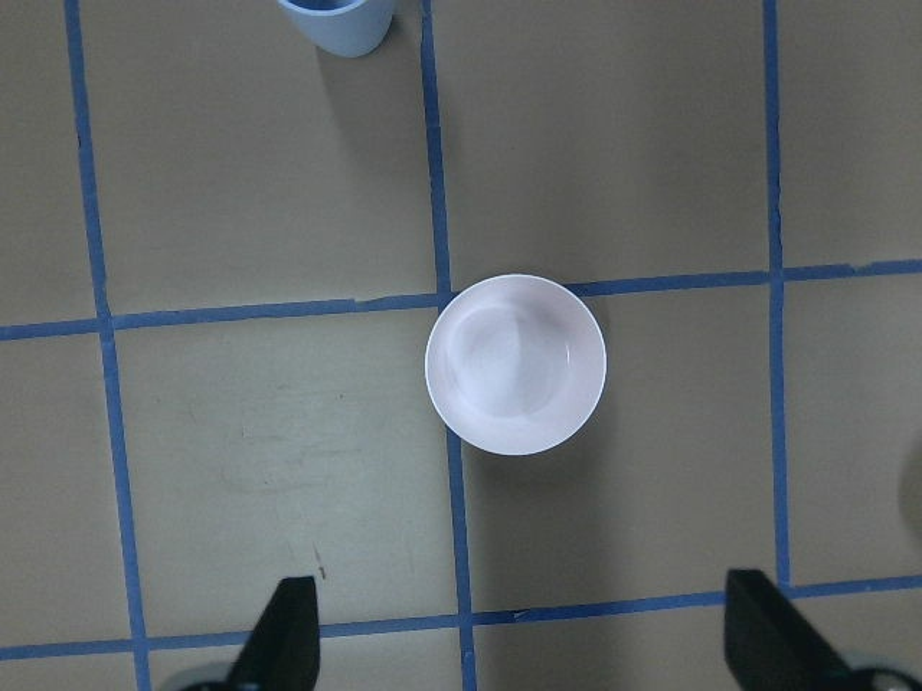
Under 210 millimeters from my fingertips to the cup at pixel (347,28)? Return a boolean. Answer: false
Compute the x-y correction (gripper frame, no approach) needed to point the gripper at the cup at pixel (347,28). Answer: left: 83 millimeters, up: 218 millimeters
